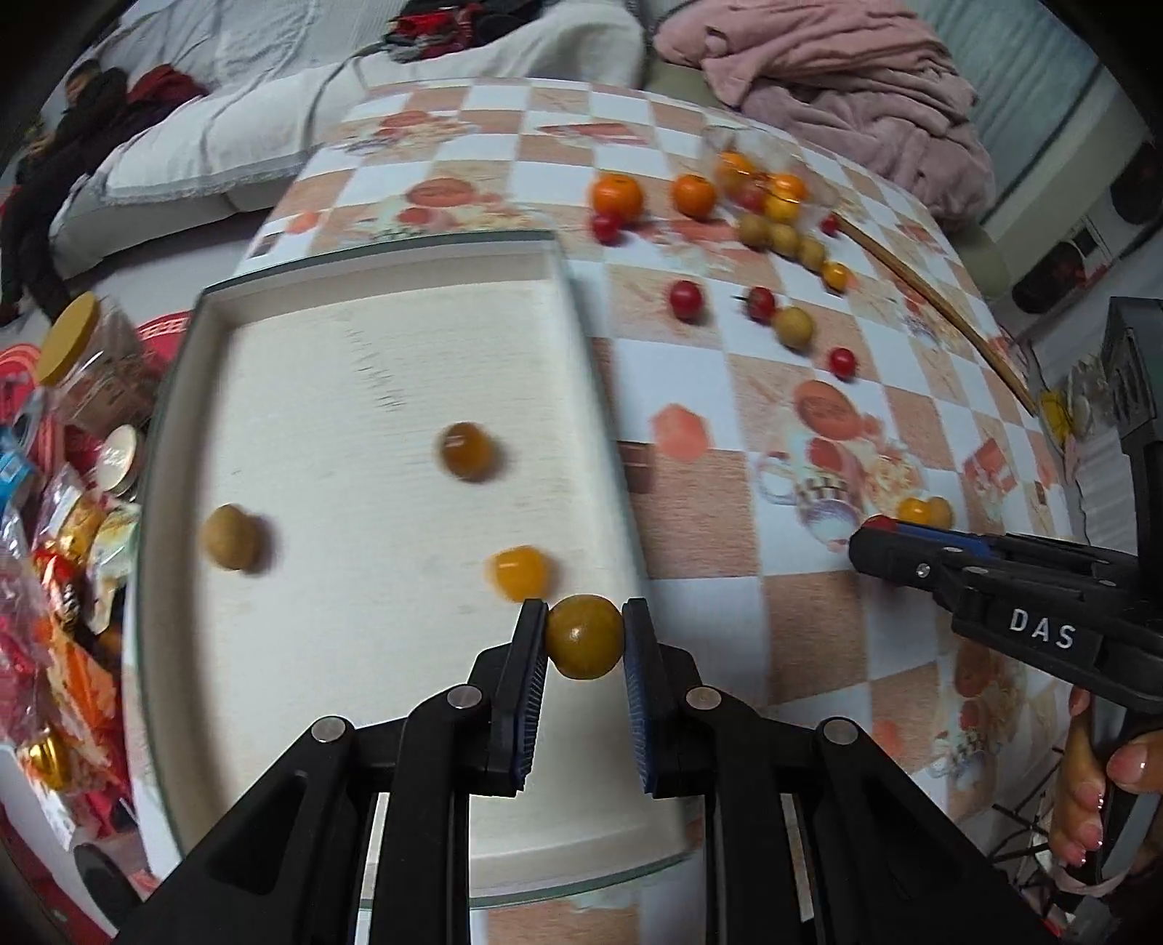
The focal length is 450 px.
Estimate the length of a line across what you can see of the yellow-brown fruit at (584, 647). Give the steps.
True size: about 2.2 cm
Edges: (584, 594), (584, 680)
Apparent size = 680 - 594 = 86 px
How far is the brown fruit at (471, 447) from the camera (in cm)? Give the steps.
True size: about 2.1 cm
Edges: (448, 471), (486, 433)
Apparent size = sqrt((486 - 448)^2 + (471 - 433)^2) = 54 px
Distance from the camera = focal length * true size / apparent size = 450 * 2.1 / 54 = 17.5 cm
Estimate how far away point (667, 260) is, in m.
0.26
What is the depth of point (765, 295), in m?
0.24
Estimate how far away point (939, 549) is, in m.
0.12
